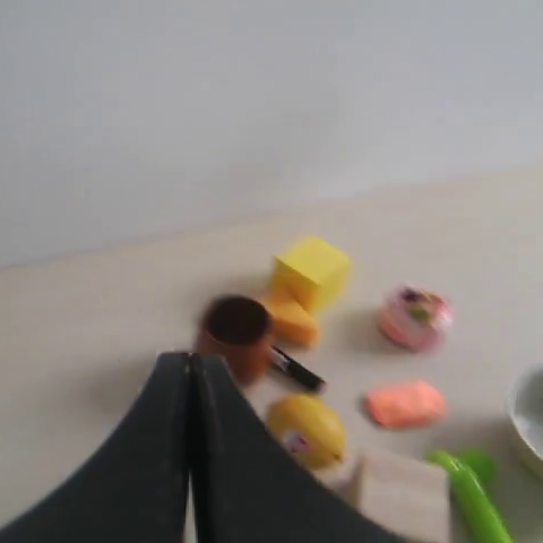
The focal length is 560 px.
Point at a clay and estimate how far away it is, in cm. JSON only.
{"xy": [404, 403], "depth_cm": 51.0}
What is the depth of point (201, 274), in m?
0.65
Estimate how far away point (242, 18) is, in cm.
55.1
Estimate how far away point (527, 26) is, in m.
0.70
